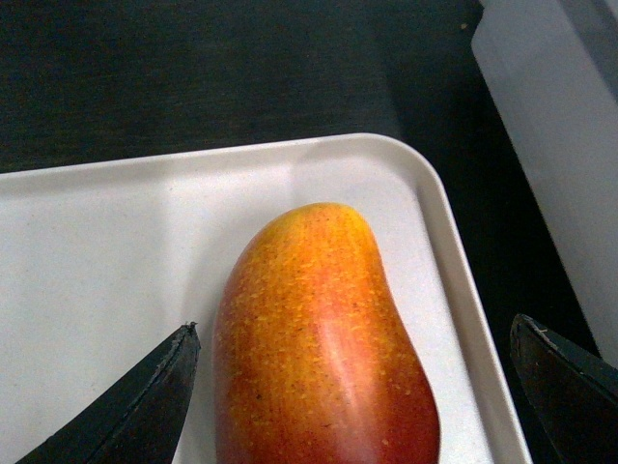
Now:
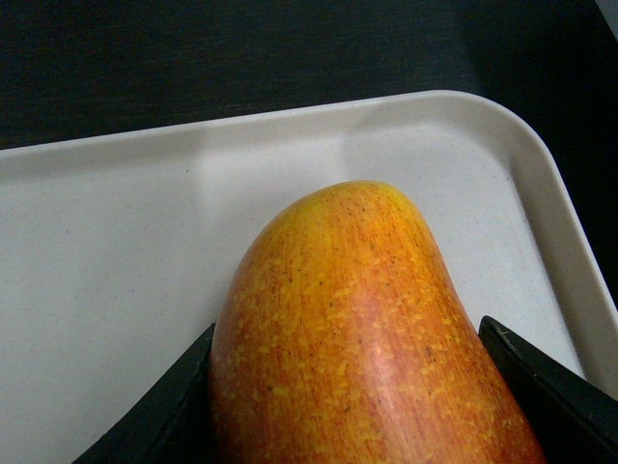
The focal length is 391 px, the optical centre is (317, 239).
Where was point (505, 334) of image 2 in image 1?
on the gripper
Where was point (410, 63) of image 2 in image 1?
[348, 110]
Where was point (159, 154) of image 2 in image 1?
[151, 176]
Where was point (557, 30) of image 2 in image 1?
[460, 88]
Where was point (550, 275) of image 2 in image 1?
[442, 269]
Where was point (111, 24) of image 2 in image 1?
[114, 73]
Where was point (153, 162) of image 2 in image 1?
[145, 182]
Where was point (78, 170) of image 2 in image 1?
[86, 187]
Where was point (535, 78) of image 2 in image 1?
[441, 124]
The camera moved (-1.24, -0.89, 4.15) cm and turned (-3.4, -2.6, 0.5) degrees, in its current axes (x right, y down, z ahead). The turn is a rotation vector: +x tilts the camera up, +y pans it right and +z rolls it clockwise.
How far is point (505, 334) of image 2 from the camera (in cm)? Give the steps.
Match in image 1: it moves with the camera, so can't triangulate
Depth ≈ 8.7 cm
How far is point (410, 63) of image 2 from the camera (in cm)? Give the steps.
Match in image 1: (348, 110)
Lens distortion: small
Without the rotation = (348, 110) rotated by (3.4, 2.6, -0.5) degrees = (366, 83)
Parallax in x = 366 - 410 = -44 px
Pixels from centre = 366 - 317 = 49 px
Depth = (focal length × move right - pixels from centre × move ahead) / parallax = (391 × (-1.24) - 49 × 4.15) / (-44) = (-484.84 - 203.35) / (-44) = -688.19 / (-44) = 15.6 cm
